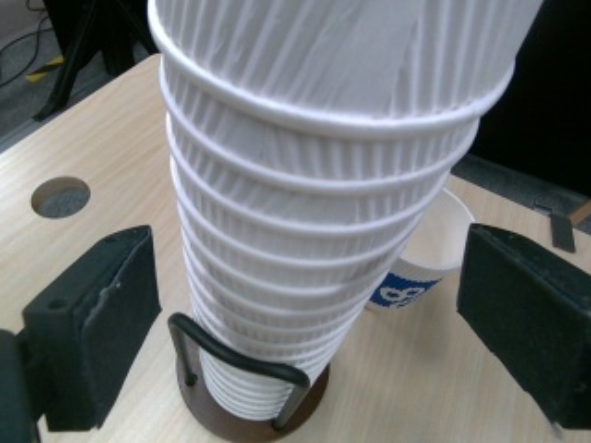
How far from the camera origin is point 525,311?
2.85 inches

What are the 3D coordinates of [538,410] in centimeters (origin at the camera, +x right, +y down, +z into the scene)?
(17.8, 13.9, 30.4)

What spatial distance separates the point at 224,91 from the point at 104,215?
0.31 m

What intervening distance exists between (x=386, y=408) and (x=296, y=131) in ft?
0.87

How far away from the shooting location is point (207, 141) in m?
0.08

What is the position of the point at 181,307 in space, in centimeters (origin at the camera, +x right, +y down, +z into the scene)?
(-8.9, 6.7, 30.7)

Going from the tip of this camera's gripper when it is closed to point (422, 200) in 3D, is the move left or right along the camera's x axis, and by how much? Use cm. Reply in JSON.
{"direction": "right", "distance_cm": 2.8}

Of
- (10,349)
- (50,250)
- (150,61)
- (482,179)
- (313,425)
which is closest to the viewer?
(10,349)

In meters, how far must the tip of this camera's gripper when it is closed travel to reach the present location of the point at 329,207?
0.03

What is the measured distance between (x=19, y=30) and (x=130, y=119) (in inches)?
64.67

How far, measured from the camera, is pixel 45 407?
6.5 cm

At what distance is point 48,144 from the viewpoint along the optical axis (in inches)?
15.00

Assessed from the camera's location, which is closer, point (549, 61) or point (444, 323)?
point (444, 323)

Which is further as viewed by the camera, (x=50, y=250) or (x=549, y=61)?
(x=549, y=61)

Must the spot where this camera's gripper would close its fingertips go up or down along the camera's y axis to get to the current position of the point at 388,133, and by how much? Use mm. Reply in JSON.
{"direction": "up", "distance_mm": 24}

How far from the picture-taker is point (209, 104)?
78mm

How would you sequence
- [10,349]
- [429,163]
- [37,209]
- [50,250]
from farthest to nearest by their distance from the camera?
[37,209] → [50,250] → [429,163] → [10,349]

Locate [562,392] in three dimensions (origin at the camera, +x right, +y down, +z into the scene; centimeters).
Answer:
(4.1, 2.7, 6.5)

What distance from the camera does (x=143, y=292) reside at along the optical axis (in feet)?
0.29

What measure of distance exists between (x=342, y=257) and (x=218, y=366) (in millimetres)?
122

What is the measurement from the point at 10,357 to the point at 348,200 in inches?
2.65

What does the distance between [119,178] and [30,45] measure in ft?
5.25

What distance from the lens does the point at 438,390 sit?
0.987 ft

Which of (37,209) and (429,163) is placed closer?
(429,163)

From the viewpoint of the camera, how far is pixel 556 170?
1278 mm

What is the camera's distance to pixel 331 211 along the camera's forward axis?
9.1 cm

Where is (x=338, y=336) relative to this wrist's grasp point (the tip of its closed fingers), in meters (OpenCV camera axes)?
(0.015, 0.039, 0.050)
